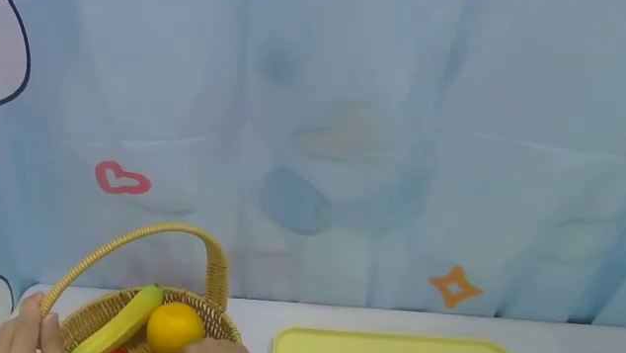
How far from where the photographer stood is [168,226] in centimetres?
46.1

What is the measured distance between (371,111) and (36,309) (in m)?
0.393

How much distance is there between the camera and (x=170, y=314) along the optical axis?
58.1 cm

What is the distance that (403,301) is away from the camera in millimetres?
746

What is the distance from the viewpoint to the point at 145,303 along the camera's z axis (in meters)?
0.608

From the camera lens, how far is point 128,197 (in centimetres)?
59.8

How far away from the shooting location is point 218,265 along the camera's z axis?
22.14 inches

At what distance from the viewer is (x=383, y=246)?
66.6 centimetres

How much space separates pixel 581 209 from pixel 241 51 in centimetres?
41.2

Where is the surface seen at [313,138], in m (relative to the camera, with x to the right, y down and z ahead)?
(-0.001, -0.046, 0.561)

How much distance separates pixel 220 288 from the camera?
0.588m

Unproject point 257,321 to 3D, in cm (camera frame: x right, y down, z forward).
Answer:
(-8.2, 24.5, 72.2)

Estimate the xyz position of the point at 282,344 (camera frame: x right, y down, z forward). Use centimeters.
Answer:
(-4.0, 25.9, 66.1)

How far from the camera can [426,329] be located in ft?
2.352
